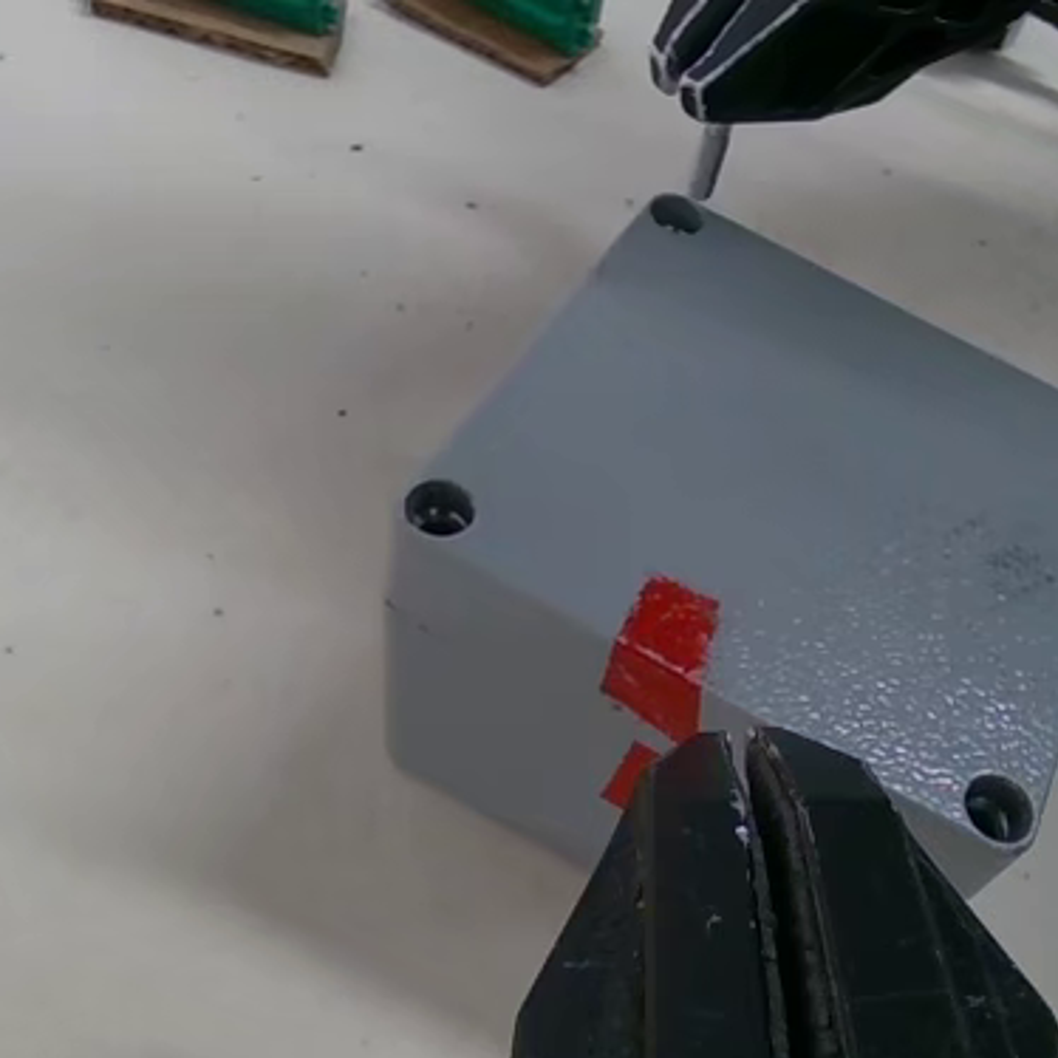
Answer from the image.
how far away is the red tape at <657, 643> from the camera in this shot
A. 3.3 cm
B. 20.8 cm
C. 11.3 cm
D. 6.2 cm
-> C. 11.3 cm
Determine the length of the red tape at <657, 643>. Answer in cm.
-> 1.5 cm
